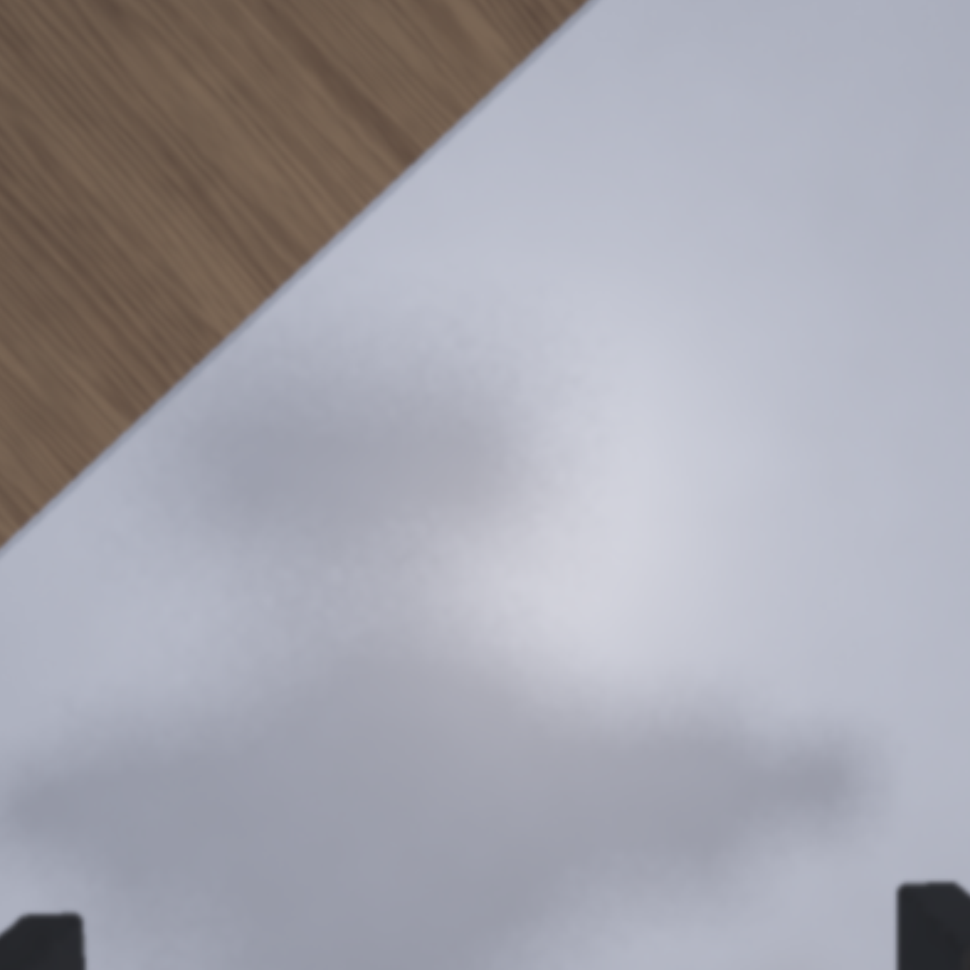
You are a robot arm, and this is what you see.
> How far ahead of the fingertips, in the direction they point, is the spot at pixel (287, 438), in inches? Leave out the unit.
3.7
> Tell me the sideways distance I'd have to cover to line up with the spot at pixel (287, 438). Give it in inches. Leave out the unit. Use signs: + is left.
1.7
